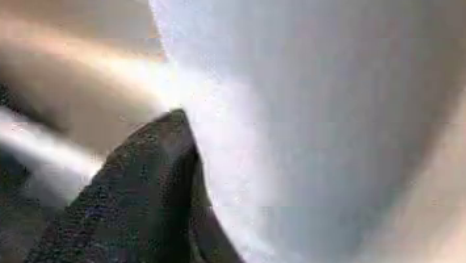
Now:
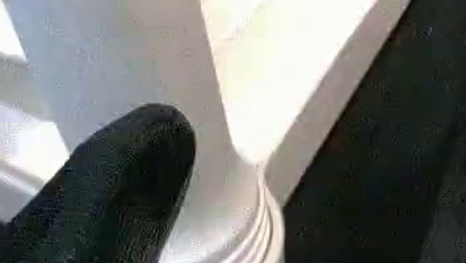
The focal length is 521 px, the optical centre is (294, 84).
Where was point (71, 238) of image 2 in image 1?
on the gripper
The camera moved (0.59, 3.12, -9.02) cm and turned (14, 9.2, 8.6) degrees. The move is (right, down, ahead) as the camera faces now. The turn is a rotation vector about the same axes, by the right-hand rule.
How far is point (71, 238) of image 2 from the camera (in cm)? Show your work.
In image 1: it moves with the camera, so can't triangulate
Estimated depth ≈ 6.7 cm
